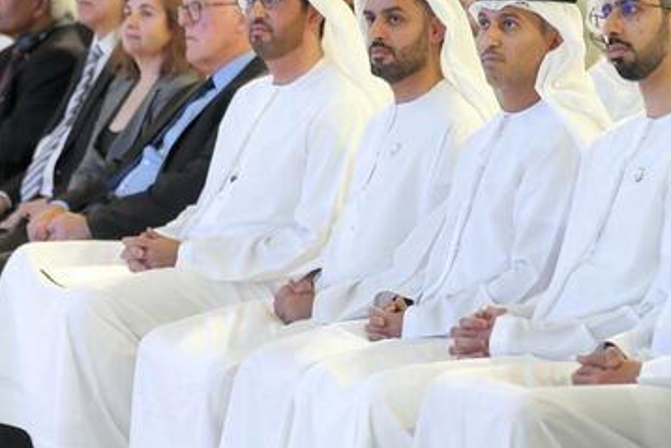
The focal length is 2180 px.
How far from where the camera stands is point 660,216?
435 centimetres

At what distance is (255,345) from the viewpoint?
5222 millimetres

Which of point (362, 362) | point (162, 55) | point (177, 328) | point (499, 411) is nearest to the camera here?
point (499, 411)

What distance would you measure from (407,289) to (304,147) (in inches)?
27.7

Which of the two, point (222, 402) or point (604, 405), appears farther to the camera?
point (222, 402)

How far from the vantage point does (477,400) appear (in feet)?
12.9

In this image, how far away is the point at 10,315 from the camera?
5.99m

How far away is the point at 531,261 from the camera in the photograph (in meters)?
4.76

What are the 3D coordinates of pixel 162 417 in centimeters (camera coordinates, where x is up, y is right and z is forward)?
(-46, -42, 527)

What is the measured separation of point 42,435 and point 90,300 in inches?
15.0

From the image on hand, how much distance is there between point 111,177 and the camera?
21.3 ft

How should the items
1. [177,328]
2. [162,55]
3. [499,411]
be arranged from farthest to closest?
1. [162,55]
2. [177,328]
3. [499,411]

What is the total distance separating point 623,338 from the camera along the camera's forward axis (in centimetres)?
417

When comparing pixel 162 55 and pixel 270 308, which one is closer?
pixel 270 308

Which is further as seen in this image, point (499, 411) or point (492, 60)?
point (492, 60)

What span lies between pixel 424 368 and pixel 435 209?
2.81ft

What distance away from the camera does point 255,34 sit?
5.70 m

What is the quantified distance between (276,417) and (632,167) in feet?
3.17

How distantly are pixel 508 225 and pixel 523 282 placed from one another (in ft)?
0.50

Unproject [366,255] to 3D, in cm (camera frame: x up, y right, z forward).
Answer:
(-8, 7, 523)

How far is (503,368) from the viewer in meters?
4.14

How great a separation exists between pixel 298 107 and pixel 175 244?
533mm

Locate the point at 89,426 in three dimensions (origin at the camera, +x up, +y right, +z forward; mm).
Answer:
(-515, -626, 5578)
